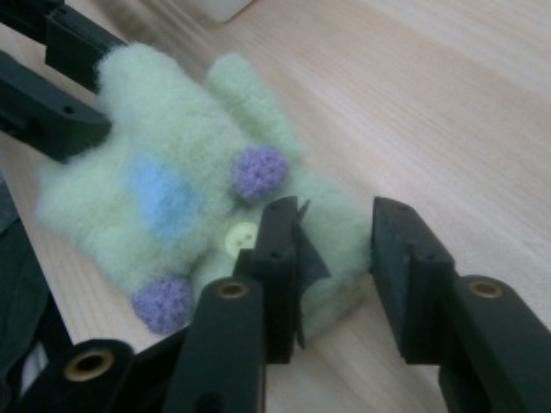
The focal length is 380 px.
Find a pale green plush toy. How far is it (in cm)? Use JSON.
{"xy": [154, 200], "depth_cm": 10.9}
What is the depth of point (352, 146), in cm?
14.8
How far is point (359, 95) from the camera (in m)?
0.157
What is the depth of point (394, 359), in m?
0.113
